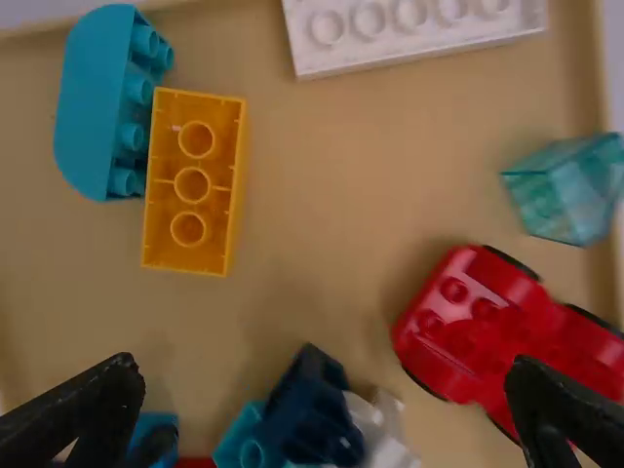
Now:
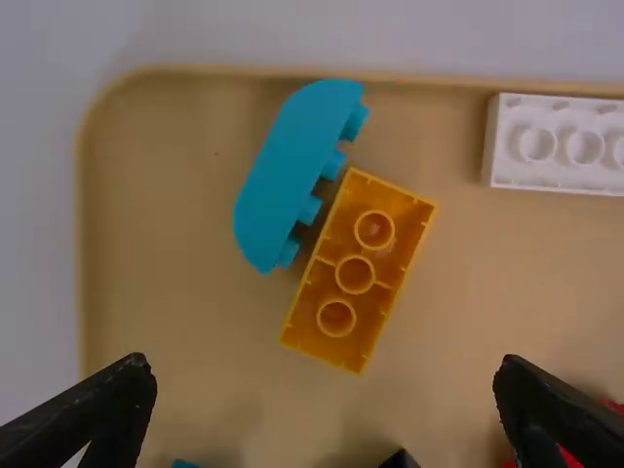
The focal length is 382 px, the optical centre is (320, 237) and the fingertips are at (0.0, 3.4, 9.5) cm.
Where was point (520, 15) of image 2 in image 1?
out of view
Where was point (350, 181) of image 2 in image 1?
[160, 100]
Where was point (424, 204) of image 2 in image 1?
[232, 102]
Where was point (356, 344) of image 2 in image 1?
[213, 248]
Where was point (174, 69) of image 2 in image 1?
out of view
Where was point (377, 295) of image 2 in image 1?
[219, 198]
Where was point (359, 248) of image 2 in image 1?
[188, 160]
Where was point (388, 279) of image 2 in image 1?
[224, 181]
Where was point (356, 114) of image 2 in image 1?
[137, 34]
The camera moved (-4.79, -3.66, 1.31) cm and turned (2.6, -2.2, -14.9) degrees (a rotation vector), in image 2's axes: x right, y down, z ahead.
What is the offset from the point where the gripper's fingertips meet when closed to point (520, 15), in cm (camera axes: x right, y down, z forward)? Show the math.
In image 1: out of view, so can't triangulate
Depth by eye: about 13.7 cm
Right of the camera: about 7.3 cm
Down from the camera: about -8.1 cm
Offset = (right, down, depth) - fingertips = (7.3, -8.1, 13.7) - (0.0, 3.4, 9.5) = (7.3, -11.5, 4.2) cm
Would the fingertips close on that exact spot? no
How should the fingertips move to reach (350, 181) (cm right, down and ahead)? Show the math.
In image 1: (160, 100)
Lens distortion: small
Corrected for the turn = (160, 100) rotated by (-2.6, 2.2, 14.9) degrees = (216, 87)
Disparity in x = 216 - 350 = -134 px
Pixels from centre = 216 - 320 = -104 px
Depth = (focal length * move right - pixels from centre * move ahead) / disparity = (382 * (-4.79) - (-104) * 1.31) / (-134) = (-1829.78 - (-136.24)) / (-134) = -1693.54 / (-134) = 12.6 cm
Right of the camera = (x - centre x) * depth / focal length = (350 - 320) * 12.6 / 382 = 1.0 cm
Down from the camera = (y - centre y) * depth / focal length = (181 - 237) * 12.6 / 382 = -1.8 cm
Offset = (right, down, depth) - fingertips = (1.0, -1.8, 12.6) - (0.0, 3.4, 9.5) = (1.0, -5.2, 3.1) cm
Would the fingertips close on that exact spot? no
